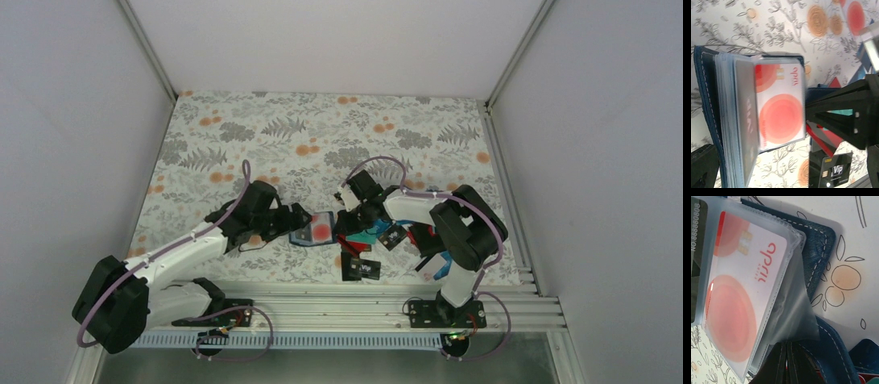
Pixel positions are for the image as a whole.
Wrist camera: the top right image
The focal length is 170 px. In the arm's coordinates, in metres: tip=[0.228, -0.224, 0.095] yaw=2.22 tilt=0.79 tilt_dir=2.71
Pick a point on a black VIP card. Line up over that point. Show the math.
Black VIP card: pixel (836, 172)
Going straight down, the gripper lands at: (730, 121)
Offset right in the image: about 0.170 m
Offset up in the image: about -0.115 m
Image right, in the arm's axes = (cos(yaw), sin(yaw)) = (cos(2.22), sin(2.22)) = (-0.605, 0.797)
Image up, in the arm's axes = (-sin(yaw), cos(yaw)) = (-0.797, -0.605)
Move = offset right * image right + offset up * image up = 0.170 * (-0.605, 0.797) + (-0.115) * (-0.797, -0.605) = (-0.011, 0.205) m
Target = tip + move = (0.228, -0.224) + (-0.011, 0.205) = (0.217, -0.019) m
Distance to move = sqrt((-0.011)^2 + 0.205^2) = 0.205 m
Already lined up (within 0.02 m)? 0.205 >= 0.02, so no
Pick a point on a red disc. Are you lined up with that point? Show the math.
Red disc: pixel (781, 104)
Going straight down, the gripper lands at: (730, 121)
Offset right in the image: about 0.050 m
Offset up in the image: about 0.013 m
Image right, in the arm's axes = (cos(yaw), sin(yaw)) = (cos(2.22), sin(2.22)) = (-0.605, 0.797)
Image up, in the arm's axes = (-sin(yaw), cos(yaw)) = (-0.797, -0.605)
Move = offset right * image right + offset up * image up = 0.050 * (-0.605, 0.797) + 0.013 * (-0.797, -0.605) = (-0.041, 0.032) m
Target = tip + move = (0.228, -0.224) + (-0.041, 0.032) = (0.187, -0.192) m
Distance to move = sqrt((-0.041)^2 + 0.032^2) = 0.052 m
Lined up (within 0.02 m)? 0.052 >= 0.02, so no
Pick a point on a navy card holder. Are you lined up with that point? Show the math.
Navy card holder: pixel (705, 100)
Going straight down, the gripper lands at: (730, 121)
Offset right in the image: about -0.035 m
Offset up in the image: about 0.030 m
Image right, in the arm's axes = (cos(yaw), sin(yaw)) = (cos(2.22), sin(2.22)) = (-0.605, 0.797)
Image up, in the arm's axes = (-sin(yaw), cos(yaw)) = (-0.797, -0.605)
Move = offset right * image right + offset up * image up = -0.035 * (-0.605, 0.797) + 0.030 * (-0.797, -0.605) = (-0.003, -0.046) m
Target = tip + move = (0.228, -0.224) + (-0.003, -0.046) = (0.225, -0.270) m
Distance to move = sqrt((-0.003)^2 + (-0.046)^2) = 0.046 m
Lined up (within 0.02 m)? 0.046 >= 0.02, so no
